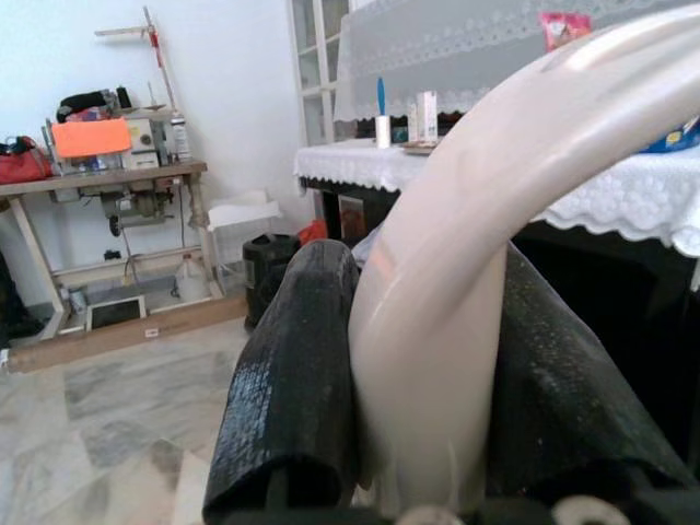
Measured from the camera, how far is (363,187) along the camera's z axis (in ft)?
4.470

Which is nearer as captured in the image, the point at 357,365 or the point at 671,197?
the point at 357,365

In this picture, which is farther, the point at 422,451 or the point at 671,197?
the point at 671,197

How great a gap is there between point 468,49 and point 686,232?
0.749m

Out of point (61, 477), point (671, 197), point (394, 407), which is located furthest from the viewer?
point (61, 477)

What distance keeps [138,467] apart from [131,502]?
4.36 inches

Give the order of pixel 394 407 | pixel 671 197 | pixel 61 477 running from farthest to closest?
pixel 61 477 → pixel 671 197 → pixel 394 407

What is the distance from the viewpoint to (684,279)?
68.8cm

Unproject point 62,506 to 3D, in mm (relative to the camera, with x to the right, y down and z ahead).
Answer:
(-671, 589, 1038)

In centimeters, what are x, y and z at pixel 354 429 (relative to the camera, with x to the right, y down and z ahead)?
(0.1, 2.5, 6.4)

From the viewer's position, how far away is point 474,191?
8.3 cm

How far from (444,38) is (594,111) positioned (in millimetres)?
1280

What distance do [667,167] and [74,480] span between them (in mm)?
1418

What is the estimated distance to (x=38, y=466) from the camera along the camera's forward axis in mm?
1167

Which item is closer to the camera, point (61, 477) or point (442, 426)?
point (442, 426)

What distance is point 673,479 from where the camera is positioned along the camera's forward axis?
7.0cm

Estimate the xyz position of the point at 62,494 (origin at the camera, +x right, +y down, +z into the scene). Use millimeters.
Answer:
(-692, 579, 1069)

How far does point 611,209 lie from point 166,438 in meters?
1.212

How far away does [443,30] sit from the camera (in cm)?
119.5

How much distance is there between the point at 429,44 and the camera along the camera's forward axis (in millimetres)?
1251

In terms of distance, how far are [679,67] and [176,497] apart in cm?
122.3

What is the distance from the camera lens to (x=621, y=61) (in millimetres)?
73

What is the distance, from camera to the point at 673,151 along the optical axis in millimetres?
693
